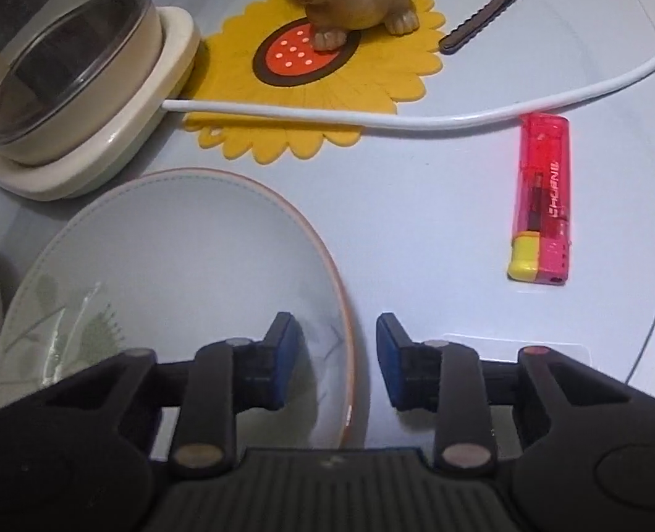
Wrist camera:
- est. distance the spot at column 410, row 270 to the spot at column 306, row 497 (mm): 148
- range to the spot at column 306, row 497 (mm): 52
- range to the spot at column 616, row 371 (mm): 149
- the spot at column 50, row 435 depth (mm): 57
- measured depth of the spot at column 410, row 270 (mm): 192
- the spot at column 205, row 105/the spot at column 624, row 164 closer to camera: spot at column 624, row 164
